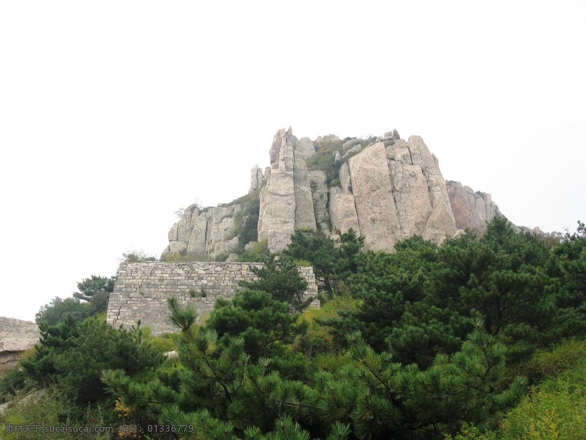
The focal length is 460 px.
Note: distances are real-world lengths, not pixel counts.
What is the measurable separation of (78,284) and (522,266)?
72.5 feet

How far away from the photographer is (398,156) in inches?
1302

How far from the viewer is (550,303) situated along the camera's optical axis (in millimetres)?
10219

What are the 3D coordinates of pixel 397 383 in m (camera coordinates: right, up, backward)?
(1.47, -2.31, -6.46)

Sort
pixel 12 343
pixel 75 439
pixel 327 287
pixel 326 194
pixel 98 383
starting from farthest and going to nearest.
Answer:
1. pixel 326 194
2. pixel 327 287
3. pixel 12 343
4. pixel 98 383
5. pixel 75 439

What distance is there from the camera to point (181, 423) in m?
6.36

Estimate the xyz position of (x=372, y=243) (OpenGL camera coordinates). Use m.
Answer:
(4.94, -1.44, -28.47)

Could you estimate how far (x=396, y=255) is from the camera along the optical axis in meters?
17.9

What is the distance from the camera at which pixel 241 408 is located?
6.88m

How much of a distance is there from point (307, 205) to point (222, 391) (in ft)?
84.9

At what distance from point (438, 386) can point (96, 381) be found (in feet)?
28.5

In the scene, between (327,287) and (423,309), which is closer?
(423,309)

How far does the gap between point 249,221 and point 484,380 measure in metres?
29.8

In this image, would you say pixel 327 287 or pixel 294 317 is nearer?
pixel 294 317

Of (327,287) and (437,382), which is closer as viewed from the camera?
(437,382)

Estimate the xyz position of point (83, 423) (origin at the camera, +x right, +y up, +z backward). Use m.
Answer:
(-4.81, -4.68, -10.50)

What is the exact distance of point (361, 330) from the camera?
11156 mm

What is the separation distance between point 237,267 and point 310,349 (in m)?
9.23

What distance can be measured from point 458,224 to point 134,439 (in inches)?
1304

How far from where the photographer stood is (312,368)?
10.2m

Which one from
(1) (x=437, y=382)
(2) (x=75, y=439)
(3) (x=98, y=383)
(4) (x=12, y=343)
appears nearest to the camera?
(1) (x=437, y=382)

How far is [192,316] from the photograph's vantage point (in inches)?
263

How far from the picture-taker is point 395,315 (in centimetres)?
1135
